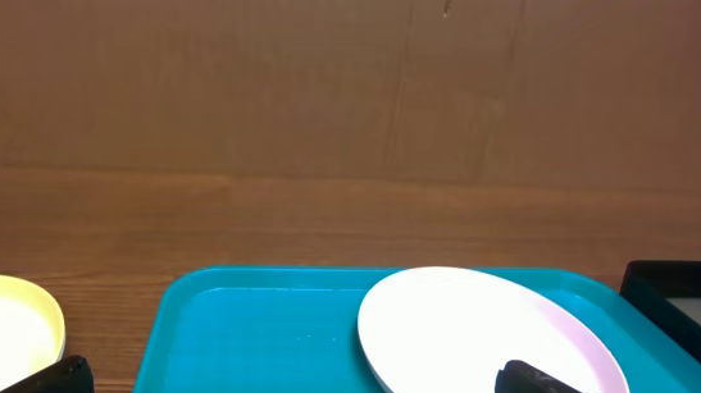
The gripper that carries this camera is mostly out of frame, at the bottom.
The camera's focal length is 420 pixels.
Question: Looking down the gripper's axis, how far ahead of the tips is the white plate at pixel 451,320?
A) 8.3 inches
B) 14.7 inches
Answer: A) 8.3 inches

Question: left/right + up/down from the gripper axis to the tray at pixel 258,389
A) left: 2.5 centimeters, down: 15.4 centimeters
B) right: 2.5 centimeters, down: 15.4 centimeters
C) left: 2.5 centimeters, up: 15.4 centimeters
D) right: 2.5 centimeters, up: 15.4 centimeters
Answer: A) left: 2.5 centimeters, down: 15.4 centimeters

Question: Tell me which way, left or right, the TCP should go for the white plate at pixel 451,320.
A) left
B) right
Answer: B) right

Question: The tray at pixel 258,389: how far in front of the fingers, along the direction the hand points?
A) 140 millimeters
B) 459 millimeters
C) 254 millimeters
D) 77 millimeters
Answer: A) 140 millimeters

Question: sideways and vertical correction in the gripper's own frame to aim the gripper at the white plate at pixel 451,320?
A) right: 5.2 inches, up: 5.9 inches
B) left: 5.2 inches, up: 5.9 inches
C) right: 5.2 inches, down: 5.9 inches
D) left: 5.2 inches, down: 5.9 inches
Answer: C) right: 5.2 inches, down: 5.9 inches

